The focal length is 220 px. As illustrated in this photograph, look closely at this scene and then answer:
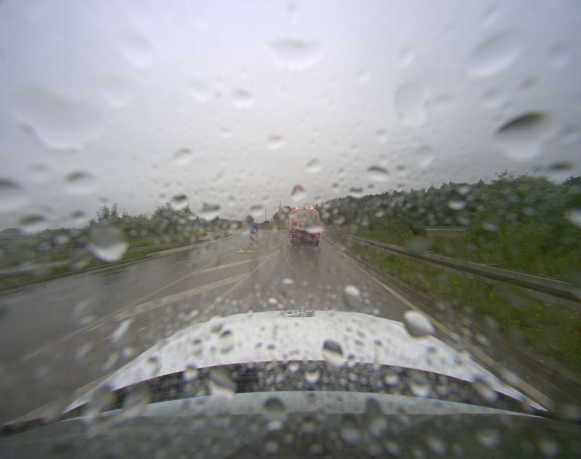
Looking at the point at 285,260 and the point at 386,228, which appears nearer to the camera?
the point at 285,260

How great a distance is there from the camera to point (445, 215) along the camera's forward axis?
2528 inches

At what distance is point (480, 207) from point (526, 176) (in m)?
1.82

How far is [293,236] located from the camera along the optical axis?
1664 centimetres

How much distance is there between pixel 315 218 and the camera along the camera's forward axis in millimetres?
16947

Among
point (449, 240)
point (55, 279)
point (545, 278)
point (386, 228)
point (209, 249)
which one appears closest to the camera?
point (545, 278)

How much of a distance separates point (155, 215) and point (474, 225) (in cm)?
5598

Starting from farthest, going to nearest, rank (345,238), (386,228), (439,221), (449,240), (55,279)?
(439,221)
(386,228)
(345,238)
(449,240)
(55,279)

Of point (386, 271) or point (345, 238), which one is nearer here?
point (386, 271)

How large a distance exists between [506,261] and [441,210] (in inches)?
2802

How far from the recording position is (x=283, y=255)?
14.0 metres

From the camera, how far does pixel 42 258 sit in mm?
11115

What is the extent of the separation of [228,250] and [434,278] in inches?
444

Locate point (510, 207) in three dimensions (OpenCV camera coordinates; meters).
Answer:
(8.90, -0.85, 8.94)

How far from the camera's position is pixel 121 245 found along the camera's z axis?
1731cm

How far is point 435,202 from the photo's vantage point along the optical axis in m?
65.9

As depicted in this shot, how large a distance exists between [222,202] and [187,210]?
24.3 m

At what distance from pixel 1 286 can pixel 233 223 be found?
8937 millimetres

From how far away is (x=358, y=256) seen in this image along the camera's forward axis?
33.6ft

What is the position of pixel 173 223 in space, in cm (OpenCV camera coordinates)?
(-1802, -67, 3230)

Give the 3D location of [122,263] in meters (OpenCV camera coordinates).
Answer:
(-8.29, 1.68, 10.49)

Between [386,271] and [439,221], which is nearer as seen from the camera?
[386,271]

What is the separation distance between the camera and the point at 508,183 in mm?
8825
